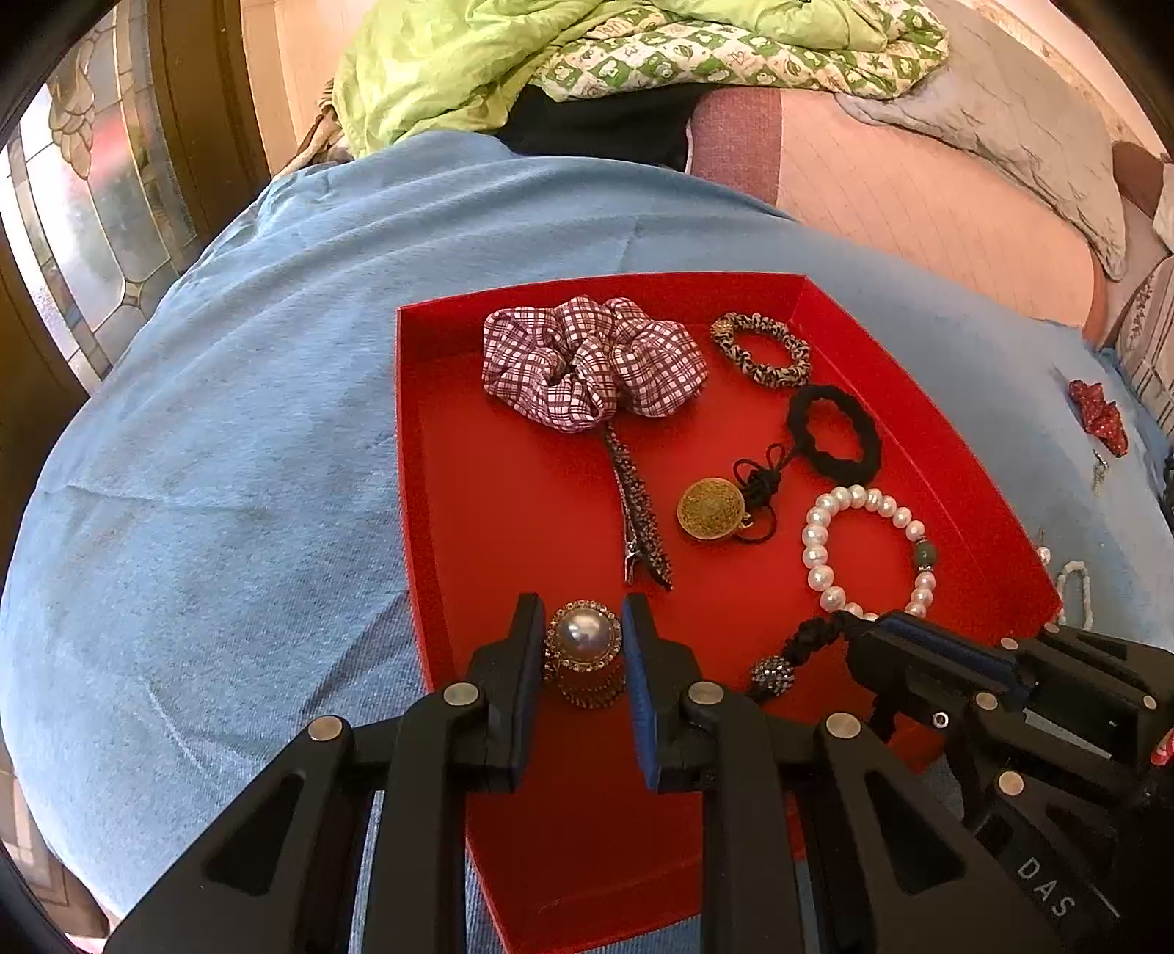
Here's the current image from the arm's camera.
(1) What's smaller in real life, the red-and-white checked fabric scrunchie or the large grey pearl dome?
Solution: The large grey pearl dome.
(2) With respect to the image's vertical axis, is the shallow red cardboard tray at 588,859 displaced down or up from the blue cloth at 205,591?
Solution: Down.
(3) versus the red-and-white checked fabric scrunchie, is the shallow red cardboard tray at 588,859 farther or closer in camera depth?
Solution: Closer.
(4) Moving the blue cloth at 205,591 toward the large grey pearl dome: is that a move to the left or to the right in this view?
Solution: Right.
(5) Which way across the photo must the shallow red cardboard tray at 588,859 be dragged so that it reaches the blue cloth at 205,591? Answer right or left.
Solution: Left.
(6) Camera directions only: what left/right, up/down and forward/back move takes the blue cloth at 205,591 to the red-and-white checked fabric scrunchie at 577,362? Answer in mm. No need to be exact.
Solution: 152 mm right, then 89 mm up, then 33 mm forward.
